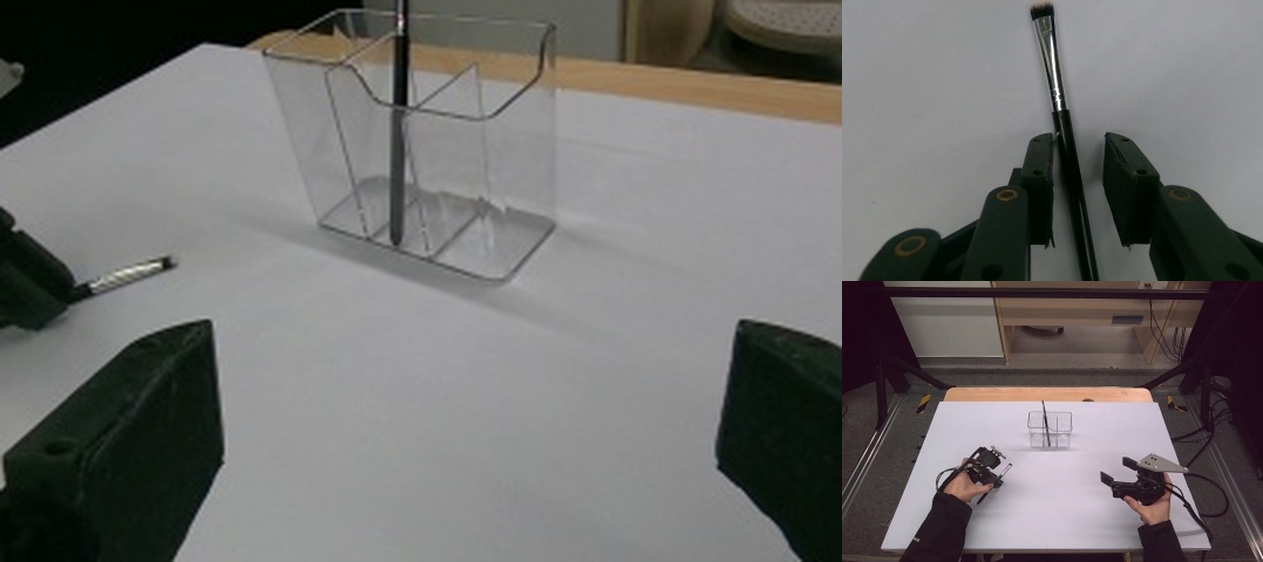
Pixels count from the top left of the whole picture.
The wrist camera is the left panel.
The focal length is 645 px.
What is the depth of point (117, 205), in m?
0.43
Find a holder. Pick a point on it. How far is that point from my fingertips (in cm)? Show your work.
Where the fingertips would meet: at (463, 350), depth ≈ 11.2 cm
Holder: at (482, 123), depth ≈ 25.0 cm
Ahead = object depth - fingertip depth = 25.0 - 11.2 = 13.8 cm
Right of the fingertips ≈ 1.9 cm
Down from the fingertips ≈ -8.0 cm
Total distance = sqrt(ahead^2 + right^2 + down^2) = sqrt(13.8^2 + 1.9^2 + (-8.0)^2) = 16.1 cm
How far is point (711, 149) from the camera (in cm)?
36.2
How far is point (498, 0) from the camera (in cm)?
152.7
